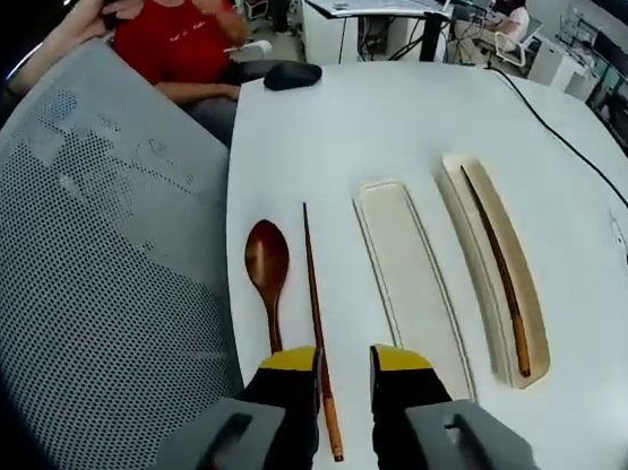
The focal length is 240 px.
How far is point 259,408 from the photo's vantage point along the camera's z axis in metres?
0.062

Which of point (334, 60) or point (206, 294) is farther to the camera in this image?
point (334, 60)

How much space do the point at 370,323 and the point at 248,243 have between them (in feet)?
0.412

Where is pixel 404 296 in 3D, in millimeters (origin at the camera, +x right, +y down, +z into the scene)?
(74, 51, 183)

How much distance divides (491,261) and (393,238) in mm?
102

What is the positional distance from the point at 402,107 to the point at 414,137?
6.9 cm

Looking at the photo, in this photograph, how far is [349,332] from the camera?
17.7 cm

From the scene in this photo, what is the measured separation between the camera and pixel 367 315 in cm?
18.1

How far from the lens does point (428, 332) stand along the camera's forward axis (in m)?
0.167

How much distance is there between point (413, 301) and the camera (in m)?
0.180

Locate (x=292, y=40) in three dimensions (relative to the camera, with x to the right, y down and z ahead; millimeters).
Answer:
(-382, -2656, 2455)

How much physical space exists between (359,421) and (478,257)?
0.173 meters

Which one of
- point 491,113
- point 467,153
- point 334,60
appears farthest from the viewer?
point 334,60

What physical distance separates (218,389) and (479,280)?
0.256 m

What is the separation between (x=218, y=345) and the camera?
19.7 centimetres

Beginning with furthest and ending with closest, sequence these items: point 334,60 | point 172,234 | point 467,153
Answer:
point 334,60 → point 467,153 → point 172,234

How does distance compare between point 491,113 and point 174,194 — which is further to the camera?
point 491,113

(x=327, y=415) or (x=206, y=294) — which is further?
(x=206, y=294)

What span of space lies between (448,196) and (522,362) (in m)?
0.183

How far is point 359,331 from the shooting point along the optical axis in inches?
6.95

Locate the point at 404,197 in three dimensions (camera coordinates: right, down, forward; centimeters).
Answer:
(9.0, -3.9, 22.5)

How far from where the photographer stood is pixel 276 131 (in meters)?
0.297

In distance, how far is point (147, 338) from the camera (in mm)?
136
